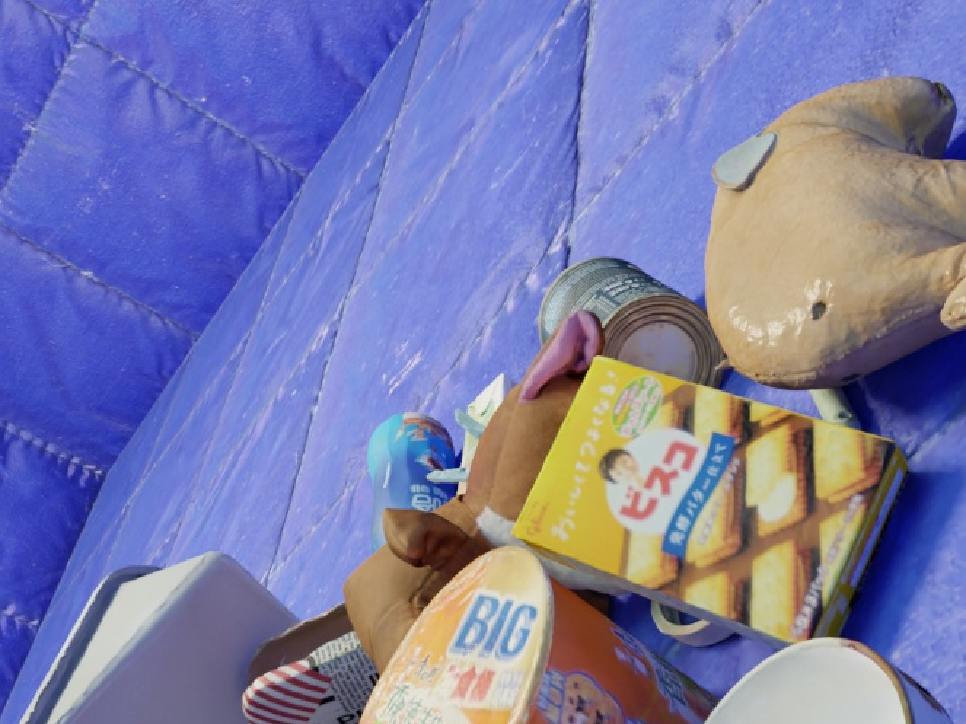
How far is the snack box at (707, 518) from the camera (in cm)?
53.8
